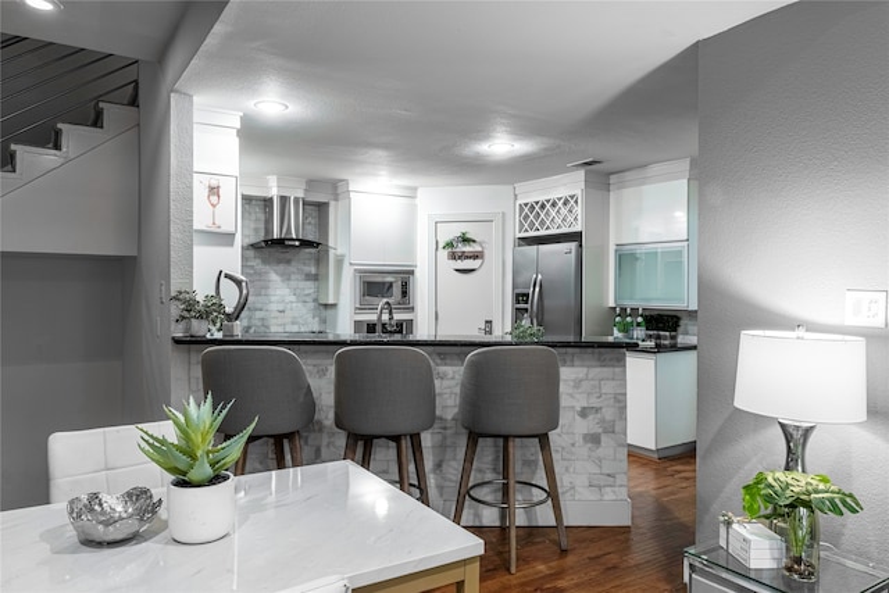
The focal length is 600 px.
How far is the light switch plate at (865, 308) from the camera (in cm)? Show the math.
Endpoints: (844, 308), (887, 308)
Physical span ~ 14.2 cm
Span in the image = 887 - 844 = 43 px
Depth = focal length * physical span / span in the image = 600 * 14.2 / 43 = 198.1 cm
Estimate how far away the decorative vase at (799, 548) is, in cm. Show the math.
Endpoints: (802, 507), (801, 581)
Physical span ~ 21.3 cm
Span in the image = sqrt((802 - 801)**2 + (581 - 507)**2) = 74 px
Depth = focal length * physical span / span in the image = 600 * 21.3 / 74 = 172.7 cm
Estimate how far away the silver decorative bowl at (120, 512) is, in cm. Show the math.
Endpoints: (67, 515), (162, 504)
Physical span ~ 21.1 cm
Span in the image = sqrt((162 - 67)**2 + (515 - 504)**2) = 96 px
Depth = focal length * physical span / span in the image = 600 * 21.1 / 96 = 131.9 cm
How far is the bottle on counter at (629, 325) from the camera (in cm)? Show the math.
Endpoints: (629, 307), (629, 338)
Physical span ~ 27.7 cm
Span in the image = 338 - 307 = 31 px
Depth = focal length * physical span / span in the image = 600 * 27.7 / 31 = 536.1 cm
